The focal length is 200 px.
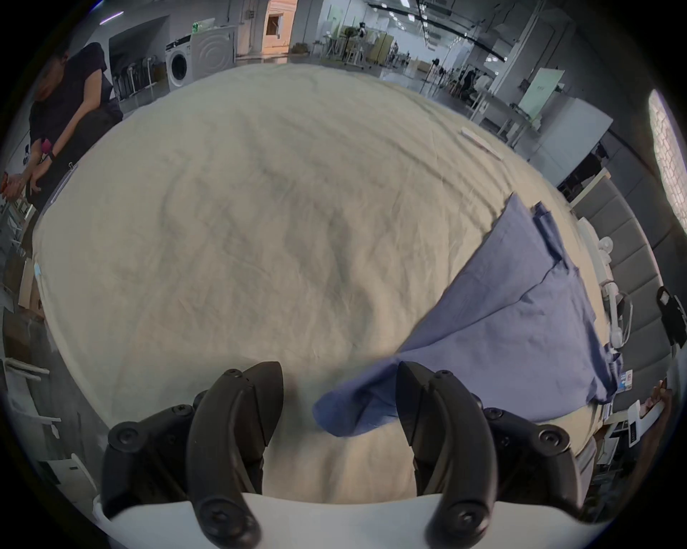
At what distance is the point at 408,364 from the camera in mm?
103

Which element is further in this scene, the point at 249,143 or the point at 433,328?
the point at 249,143

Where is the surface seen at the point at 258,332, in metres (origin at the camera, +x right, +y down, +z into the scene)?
(-0.053, 0.035, 0.115)

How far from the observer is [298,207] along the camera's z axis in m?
0.163

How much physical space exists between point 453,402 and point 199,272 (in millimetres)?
165

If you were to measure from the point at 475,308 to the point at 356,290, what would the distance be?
11.1 centimetres

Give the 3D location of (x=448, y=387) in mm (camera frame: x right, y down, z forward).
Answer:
(45, 48, 71)

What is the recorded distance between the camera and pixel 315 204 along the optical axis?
0.551 ft

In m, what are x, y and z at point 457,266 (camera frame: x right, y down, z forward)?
(0.108, -0.008, 0.172)

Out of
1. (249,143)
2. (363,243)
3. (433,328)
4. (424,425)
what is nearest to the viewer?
(424,425)

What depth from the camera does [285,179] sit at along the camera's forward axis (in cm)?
17.6

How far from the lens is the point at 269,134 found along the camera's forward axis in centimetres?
21.3

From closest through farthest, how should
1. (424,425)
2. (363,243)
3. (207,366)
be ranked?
(424,425) < (207,366) < (363,243)

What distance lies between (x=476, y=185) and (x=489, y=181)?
77 mm

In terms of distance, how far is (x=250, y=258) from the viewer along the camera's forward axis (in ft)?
0.442

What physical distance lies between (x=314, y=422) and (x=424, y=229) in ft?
0.598

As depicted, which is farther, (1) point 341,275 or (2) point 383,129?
(2) point 383,129

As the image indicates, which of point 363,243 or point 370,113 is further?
point 370,113

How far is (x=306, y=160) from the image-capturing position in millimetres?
196

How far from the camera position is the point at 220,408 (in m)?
0.055

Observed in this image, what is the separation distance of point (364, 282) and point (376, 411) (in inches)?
3.50

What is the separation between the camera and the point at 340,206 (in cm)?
17.3

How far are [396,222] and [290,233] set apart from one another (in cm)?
9.6
